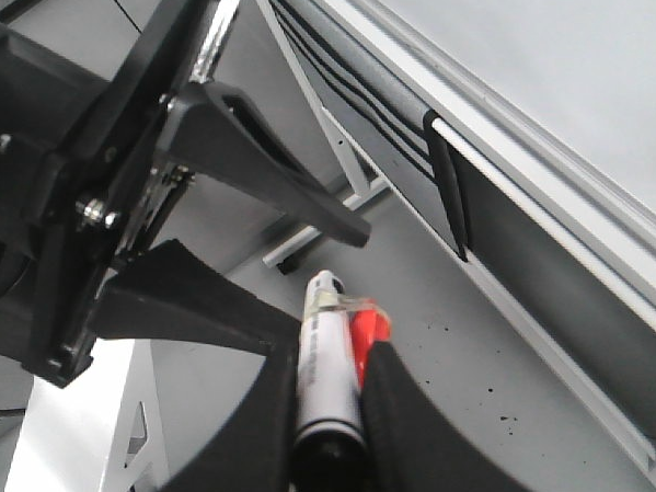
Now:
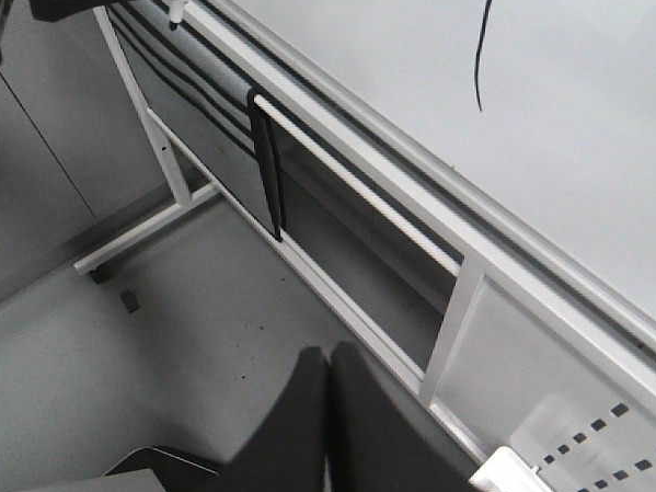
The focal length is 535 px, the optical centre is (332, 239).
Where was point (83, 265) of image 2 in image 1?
[271, 259]
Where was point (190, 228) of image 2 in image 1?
[369, 217]
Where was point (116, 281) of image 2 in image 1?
[301, 271]
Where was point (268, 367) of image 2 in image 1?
[454, 373]
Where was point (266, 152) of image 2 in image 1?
[448, 173]
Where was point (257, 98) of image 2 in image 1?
[436, 123]
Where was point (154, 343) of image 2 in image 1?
hidden
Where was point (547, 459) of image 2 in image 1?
out of view
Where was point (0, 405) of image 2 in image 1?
[207, 387]
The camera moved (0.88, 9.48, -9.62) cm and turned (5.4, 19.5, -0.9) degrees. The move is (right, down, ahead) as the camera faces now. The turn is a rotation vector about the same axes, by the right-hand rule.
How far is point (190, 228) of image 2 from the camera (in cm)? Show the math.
Match in image 1: (369, 217)
Lens distortion: small
Without the rotation = (369, 217) rotated by (-5.4, -19.5, 0.9) degrees = (183, 267)
Shift in y = 267 - 228 = 39 px
Pixels from centre = 267 - 239 = 28 px
Depth = (focal length * move down - pixels from centre * move ahead) / shift = (535 * 9.48 - 28 * (-9.62)) / 39 = (5071.8 - (-269.36)) / 39 = 5341.16 / 39 = 137.0 cm
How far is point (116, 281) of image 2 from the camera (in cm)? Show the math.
Match in image 1: (301, 271)
Lens distortion: small
Without the rotation = (301, 271) rotated by (-5.4, -19.5, 0.9) degrees = (104, 325)
Shift in y = 325 - 281 = 44 px
Pixels from centre = 325 - 239 = 86 px
Depth = (focal length * move down - pixels from centre * move ahead) / shift = (535 * 9.48 - 86 * (-9.62)) / 44 = (5071.8 - (-827.32)) / 44 = 5899.12 / 44 = 134.1 cm
